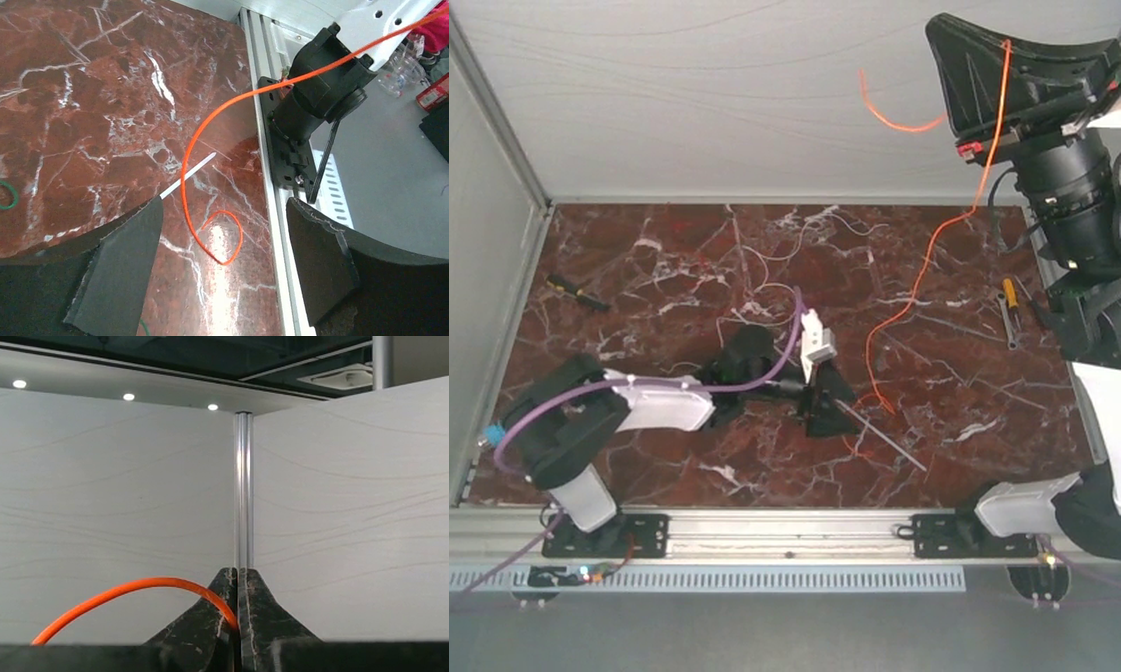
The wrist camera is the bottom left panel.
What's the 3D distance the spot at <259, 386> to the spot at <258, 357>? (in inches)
13.4

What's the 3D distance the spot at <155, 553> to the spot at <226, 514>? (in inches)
7.8

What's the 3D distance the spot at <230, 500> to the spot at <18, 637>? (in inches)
20.8

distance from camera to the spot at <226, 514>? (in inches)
41.7

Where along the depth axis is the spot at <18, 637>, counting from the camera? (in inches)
32.6

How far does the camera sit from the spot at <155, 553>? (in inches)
38.1

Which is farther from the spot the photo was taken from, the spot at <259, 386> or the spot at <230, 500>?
spot at <259, 386>

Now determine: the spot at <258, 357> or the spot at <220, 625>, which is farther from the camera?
spot at <258, 357>

